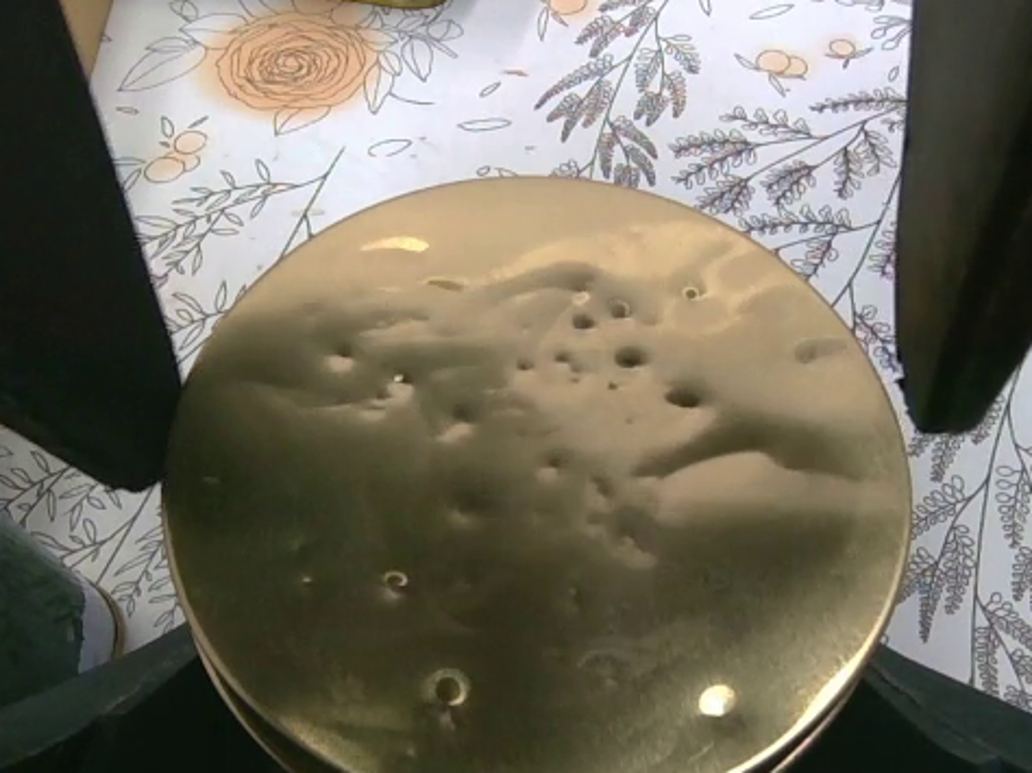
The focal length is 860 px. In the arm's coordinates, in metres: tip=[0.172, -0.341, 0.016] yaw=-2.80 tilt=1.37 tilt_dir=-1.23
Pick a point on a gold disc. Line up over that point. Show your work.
Gold disc: pixel (538, 477)
Where the gripper would land: (525, 605)
Offset right in the picture ≈ 0.001 m
Offset up in the picture ≈ -0.010 m (measured in the arm's xy plane; from this camera angle, the point appears above the landing spot)
Picture right, in the arm's axes = (cos(yaw), sin(yaw)) = (cos(-2.80), sin(-2.80)) = (-0.942, -0.335)
Picture up, in the arm's axes = (-sin(yaw), cos(yaw)) = (0.335, -0.942)
Move = offset right * picture right + offset up * picture up = 0.001 * (-0.942, -0.335) + (-0.010) * (0.335, -0.942) = (-0.004, 0.009) m
Target = tip + move = (0.172, -0.341) + (-0.004, 0.009) = (0.168, -0.332) m
Length of the move = sqrt((-0.004)^2 + 0.009^2) = 0.010 m
Lined up already (within 0.02 m)? 0.010 < 0.02, so yes
